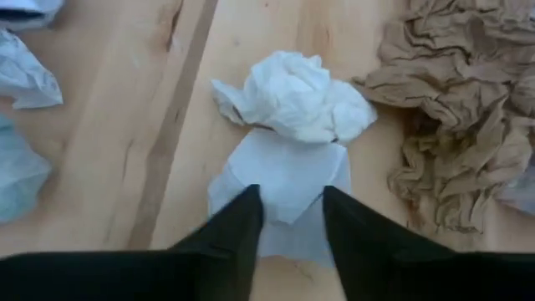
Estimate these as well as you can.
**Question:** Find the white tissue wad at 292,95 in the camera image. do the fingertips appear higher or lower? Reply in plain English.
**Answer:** The fingertips are lower in the camera image.

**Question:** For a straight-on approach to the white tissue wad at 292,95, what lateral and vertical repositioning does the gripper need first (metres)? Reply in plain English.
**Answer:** That's 0.00 metres to the left and 0.04 metres up.

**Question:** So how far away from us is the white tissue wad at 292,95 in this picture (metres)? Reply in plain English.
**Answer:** Around 0.11 metres.

